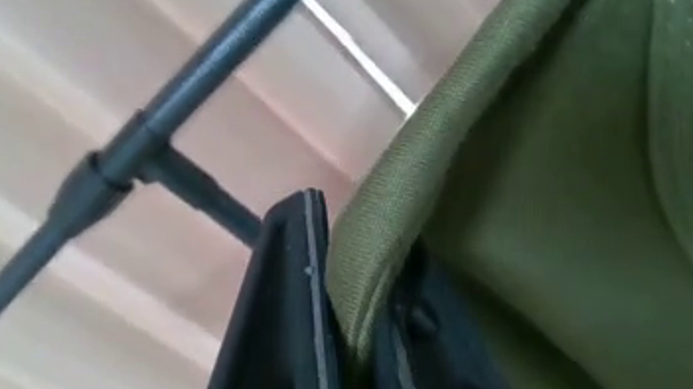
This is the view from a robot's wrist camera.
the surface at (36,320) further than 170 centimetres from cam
No.
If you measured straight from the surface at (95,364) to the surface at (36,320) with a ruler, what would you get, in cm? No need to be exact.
11 centimetres.
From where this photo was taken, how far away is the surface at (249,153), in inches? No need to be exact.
29 inches.
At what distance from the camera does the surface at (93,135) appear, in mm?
669 millimetres.
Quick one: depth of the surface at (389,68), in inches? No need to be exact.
26 inches.
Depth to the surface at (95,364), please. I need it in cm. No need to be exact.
86 centimetres.
